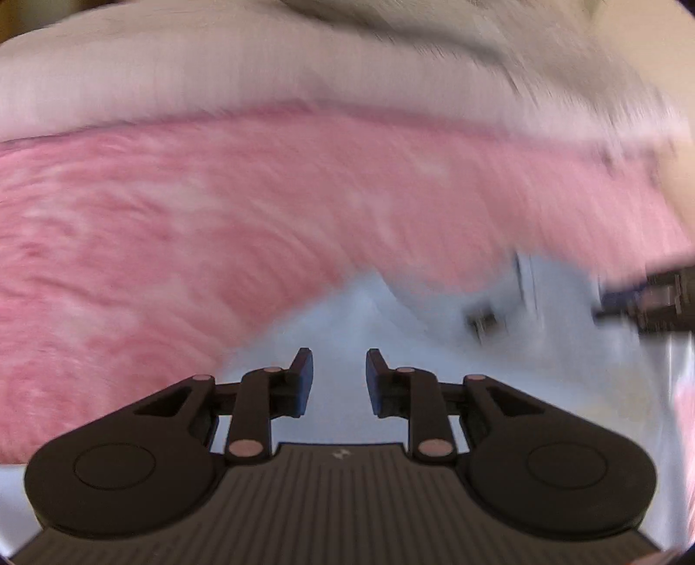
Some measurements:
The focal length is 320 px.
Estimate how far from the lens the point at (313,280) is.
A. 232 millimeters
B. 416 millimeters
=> A
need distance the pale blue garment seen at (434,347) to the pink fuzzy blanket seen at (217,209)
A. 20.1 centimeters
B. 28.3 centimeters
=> A
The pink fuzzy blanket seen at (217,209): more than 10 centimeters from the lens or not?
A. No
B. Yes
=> B
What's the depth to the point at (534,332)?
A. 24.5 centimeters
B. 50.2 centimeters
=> A
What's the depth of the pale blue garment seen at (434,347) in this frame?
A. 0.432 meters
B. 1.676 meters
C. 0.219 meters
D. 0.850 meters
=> C
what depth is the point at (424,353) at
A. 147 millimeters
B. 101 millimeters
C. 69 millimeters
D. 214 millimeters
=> D
